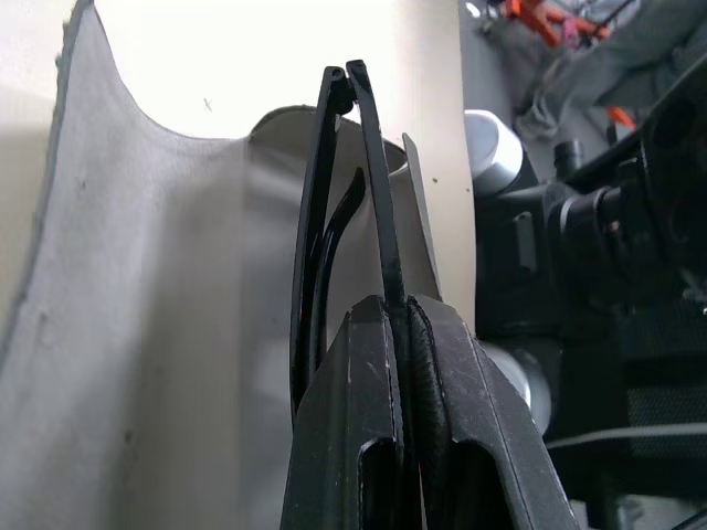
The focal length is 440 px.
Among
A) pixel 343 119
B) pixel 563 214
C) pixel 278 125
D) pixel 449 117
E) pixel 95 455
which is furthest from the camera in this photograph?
pixel 563 214

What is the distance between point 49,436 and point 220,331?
0.152 ft

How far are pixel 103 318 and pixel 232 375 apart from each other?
0.037m

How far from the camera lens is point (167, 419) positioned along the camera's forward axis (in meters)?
0.112

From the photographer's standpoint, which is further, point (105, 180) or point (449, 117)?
point (449, 117)

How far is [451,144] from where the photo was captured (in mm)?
216

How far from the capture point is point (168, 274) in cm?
12.4

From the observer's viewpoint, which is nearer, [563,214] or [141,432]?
[141,432]

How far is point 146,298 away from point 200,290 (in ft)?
0.049

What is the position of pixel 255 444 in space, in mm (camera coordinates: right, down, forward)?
(-27, 50, 123)

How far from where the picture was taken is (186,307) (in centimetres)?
12.4

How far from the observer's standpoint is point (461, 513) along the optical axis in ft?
0.201

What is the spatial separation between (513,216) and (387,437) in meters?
0.355

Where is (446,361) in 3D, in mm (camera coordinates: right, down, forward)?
(15, 15, 68)

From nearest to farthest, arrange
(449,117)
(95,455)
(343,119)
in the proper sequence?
1. (95,455)
2. (343,119)
3. (449,117)

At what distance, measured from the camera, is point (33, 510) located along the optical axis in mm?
94

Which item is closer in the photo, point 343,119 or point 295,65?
point 343,119

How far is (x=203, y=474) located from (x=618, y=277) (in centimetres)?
29.9

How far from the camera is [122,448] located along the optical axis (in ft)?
0.345

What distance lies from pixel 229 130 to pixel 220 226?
3.6 cm

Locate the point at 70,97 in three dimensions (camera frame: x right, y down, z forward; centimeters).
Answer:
(-7.9, -4.7, 12.1)

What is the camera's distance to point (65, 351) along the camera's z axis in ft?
0.343

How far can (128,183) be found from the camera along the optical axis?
124 mm
